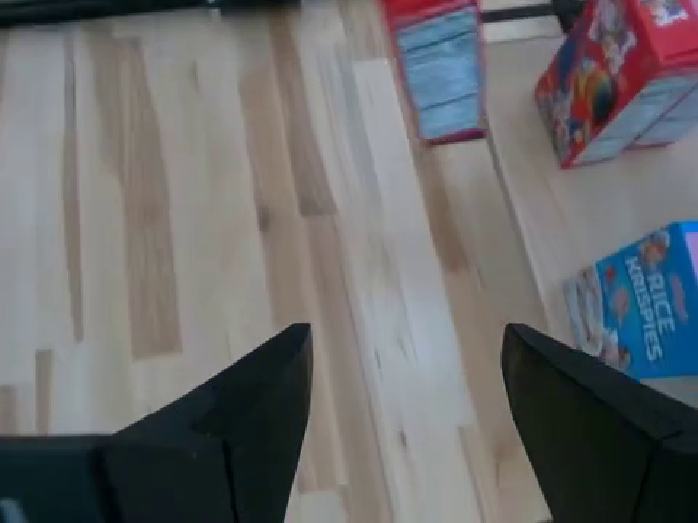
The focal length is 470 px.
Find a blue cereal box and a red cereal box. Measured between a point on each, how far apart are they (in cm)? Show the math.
Blue cereal box: pixel (682, 311), depth ≈ 22.0 cm
Red cereal box: pixel (434, 26), depth ≈ 21.6 cm
Offset in the image plane ≈ 17.7 cm
Depth offset = 22.0 − 21.6 = 0.4 cm
Distance = √(offset in the image plane² + depth offset²) = √(17.7² + 0.4²) = 17.7 cm
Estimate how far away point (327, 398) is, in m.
0.445
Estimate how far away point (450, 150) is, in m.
0.529
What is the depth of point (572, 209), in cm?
35.1
